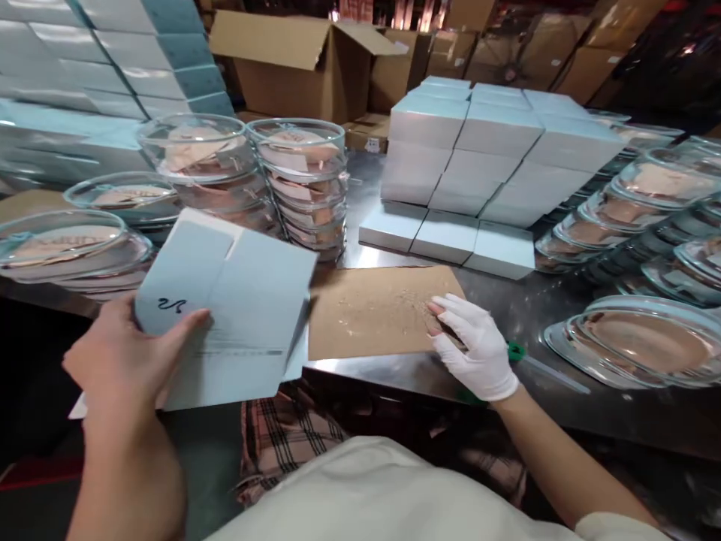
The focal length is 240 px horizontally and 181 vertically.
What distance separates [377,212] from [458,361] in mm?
494

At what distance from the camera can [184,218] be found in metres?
0.29

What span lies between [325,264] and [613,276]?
67.3cm

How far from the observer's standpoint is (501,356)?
0.840 ft

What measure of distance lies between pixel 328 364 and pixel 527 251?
545 millimetres

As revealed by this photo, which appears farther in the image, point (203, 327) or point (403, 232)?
point (403, 232)

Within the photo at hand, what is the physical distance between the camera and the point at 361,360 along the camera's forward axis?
1.369 ft

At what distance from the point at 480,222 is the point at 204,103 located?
0.81 metres

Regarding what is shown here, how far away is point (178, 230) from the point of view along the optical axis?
0.28m

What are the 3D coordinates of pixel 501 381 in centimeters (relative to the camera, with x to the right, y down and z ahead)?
(15.7, 16.3, 25.6)

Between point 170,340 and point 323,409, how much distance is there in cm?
44.2

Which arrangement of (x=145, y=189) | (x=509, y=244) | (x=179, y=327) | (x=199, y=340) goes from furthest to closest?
1. (x=509, y=244)
2. (x=145, y=189)
3. (x=199, y=340)
4. (x=179, y=327)

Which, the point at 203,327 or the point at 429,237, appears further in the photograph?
the point at 429,237

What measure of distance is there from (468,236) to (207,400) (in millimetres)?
619

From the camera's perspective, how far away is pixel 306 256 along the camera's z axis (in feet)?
1.34

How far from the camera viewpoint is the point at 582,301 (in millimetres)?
535

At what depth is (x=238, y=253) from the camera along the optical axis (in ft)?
1.10

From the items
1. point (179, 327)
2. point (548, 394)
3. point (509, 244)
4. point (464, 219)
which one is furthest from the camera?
point (464, 219)

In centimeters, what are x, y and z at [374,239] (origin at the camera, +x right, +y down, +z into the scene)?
(3.7, -10.3, 59.1)

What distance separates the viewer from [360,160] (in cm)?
105.4

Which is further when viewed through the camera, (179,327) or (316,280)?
(316,280)

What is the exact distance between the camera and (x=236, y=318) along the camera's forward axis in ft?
1.08

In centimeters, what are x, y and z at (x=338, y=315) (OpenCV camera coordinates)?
(-4.3, 11.7, 46.7)
